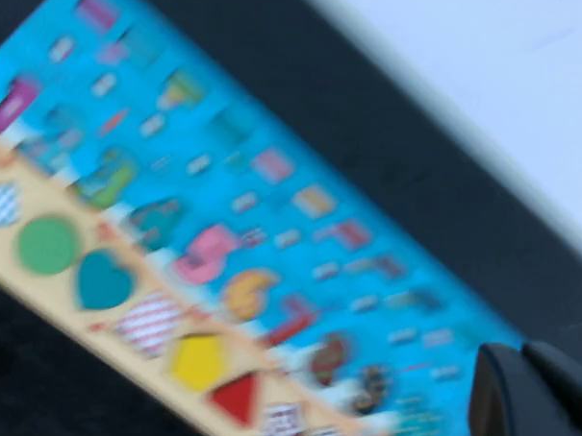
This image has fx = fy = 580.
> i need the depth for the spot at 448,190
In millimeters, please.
About 442 mm.
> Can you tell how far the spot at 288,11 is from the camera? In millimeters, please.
About 402 mm.
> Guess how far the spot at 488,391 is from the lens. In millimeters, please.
About 102 mm.
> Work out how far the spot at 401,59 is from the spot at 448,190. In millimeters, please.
About 104 mm.
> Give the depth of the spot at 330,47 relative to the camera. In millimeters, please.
About 412 mm.
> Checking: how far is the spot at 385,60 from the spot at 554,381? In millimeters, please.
About 360 mm.
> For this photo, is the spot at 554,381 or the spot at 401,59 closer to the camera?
The spot at 554,381.
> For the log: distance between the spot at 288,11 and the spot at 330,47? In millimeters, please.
About 38 mm.
